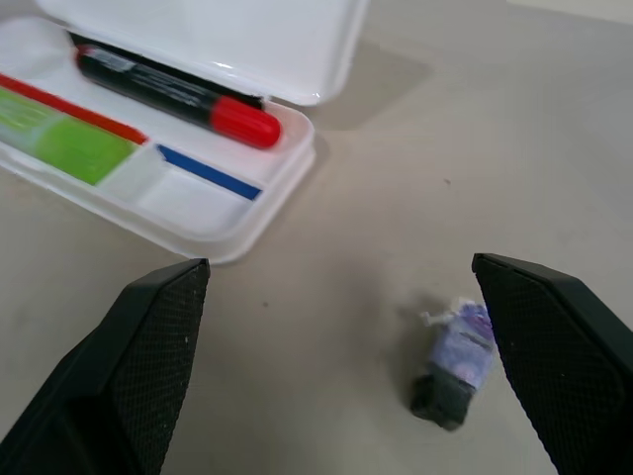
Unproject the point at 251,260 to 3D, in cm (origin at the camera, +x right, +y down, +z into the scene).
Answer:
(-2.5, 0.9, 16.1)

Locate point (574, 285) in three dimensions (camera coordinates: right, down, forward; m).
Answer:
(0.049, 0.009, 0.072)

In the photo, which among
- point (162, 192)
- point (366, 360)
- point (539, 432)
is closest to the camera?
point (539, 432)

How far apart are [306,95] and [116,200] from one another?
0.108 meters

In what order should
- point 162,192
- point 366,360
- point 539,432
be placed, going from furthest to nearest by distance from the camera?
point 162,192 → point 366,360 → point 539,432

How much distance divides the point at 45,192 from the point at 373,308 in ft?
0.526

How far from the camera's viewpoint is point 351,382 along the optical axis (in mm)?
131

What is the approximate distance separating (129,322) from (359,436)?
0.279ft

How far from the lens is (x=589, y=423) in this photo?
2.43 inches

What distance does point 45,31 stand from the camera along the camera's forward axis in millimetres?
237

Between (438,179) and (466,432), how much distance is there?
112 mm

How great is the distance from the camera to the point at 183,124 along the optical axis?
210 millimetres

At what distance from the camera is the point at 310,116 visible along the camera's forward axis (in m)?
0.213

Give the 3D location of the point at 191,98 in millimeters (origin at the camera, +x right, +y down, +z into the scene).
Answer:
(-63, -72, 202)

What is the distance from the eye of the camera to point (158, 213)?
0.175m

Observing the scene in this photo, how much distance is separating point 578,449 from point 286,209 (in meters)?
0.135

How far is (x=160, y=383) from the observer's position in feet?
0.229

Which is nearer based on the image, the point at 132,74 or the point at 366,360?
the point at 366,360

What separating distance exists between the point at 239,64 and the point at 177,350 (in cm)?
17.8

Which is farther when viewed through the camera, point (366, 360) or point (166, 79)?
point (166, 79)

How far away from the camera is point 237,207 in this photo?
0.178 meters

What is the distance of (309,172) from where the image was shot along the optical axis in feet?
0.626

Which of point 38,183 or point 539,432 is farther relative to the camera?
point 38,183
